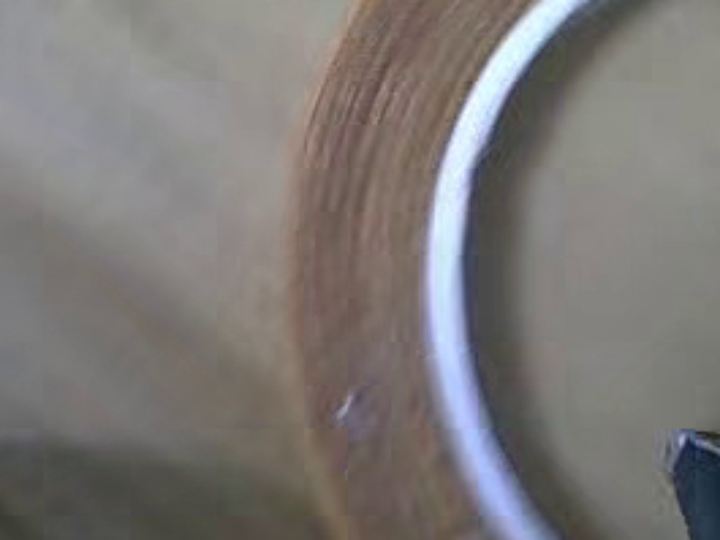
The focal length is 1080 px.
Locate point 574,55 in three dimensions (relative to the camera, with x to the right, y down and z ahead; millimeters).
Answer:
(22, -22, 119)

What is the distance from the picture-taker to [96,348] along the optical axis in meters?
0.109

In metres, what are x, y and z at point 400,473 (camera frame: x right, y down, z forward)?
(0.004, 0.021, 0.109)

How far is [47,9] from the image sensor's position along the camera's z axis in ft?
0.378

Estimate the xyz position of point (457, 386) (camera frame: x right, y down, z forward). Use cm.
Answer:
(1.0, 1.2, 11.0)

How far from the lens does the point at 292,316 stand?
111 mm

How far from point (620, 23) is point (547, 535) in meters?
0.054

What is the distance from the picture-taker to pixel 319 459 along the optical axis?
0.109 m

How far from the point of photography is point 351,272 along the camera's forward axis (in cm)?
11.2

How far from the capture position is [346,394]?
110 mm

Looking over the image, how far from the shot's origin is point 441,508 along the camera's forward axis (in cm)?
10.8

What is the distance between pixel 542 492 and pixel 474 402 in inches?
0.44

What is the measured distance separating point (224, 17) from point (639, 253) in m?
0.050

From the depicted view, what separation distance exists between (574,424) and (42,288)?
57mm

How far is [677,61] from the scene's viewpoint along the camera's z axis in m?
0.121

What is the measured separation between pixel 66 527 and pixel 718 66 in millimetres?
84

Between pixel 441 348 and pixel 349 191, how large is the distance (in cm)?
1.9

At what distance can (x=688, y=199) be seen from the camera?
0.119 m
